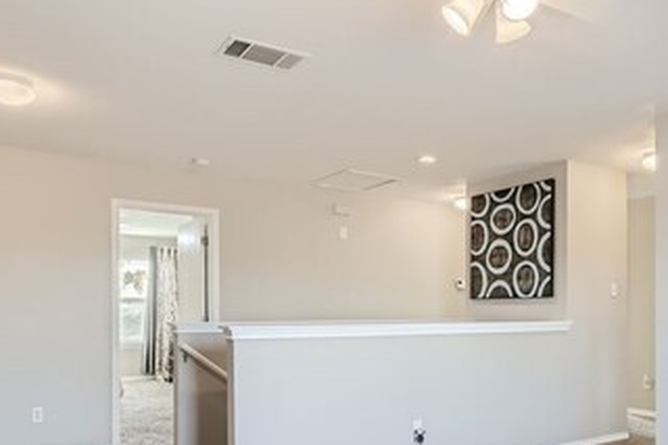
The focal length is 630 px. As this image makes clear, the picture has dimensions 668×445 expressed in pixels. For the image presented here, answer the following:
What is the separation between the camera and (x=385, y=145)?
4.78 m

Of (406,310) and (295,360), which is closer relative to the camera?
(295,360)

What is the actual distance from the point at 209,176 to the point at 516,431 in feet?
11.2

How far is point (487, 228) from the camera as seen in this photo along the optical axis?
580 centimetres

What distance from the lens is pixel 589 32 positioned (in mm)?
2768

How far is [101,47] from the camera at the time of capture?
126 inches

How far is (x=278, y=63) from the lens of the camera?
10.8ft

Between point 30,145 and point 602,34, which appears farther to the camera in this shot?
point 30,145

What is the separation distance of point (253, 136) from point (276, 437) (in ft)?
7.02

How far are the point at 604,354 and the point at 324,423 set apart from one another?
8.91 ft

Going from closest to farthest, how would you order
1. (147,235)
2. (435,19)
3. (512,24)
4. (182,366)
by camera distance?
(512,24), (435,19), (182,366), (147,235)

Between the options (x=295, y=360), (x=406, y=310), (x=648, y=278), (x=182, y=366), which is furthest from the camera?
(x=406, y=310)

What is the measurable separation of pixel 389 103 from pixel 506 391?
2.23 meters

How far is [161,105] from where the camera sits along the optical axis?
13.1ft

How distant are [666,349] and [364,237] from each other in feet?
11.4

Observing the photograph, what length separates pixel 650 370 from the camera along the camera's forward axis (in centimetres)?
560

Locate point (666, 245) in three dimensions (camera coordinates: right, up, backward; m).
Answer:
(2.07, -0.14, -3.68)

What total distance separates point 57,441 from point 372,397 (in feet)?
8.83

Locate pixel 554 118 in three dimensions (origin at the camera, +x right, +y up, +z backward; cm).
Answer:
(141, 65, -396)

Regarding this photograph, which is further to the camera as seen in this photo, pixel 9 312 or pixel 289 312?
pixel 289 312

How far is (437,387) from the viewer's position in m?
4.08

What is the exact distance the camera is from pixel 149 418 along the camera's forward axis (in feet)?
21.3

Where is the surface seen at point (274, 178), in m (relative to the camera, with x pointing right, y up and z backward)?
(-0.52, 0.37, -5.96)
